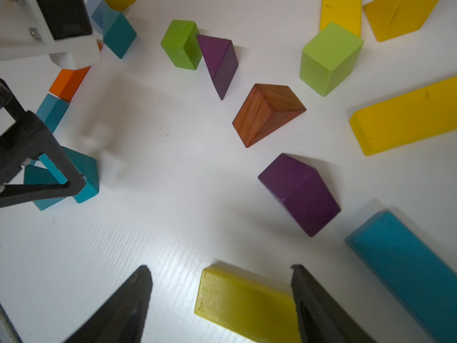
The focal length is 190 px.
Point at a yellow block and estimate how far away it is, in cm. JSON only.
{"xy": [444, 107], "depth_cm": 12.4}
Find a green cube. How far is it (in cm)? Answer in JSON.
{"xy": [330, 53], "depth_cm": 14.2}
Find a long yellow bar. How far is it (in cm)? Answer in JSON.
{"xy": [342, 12], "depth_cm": 16.5}
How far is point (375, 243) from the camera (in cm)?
11.6
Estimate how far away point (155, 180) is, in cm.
19.3
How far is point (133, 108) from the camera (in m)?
0.229
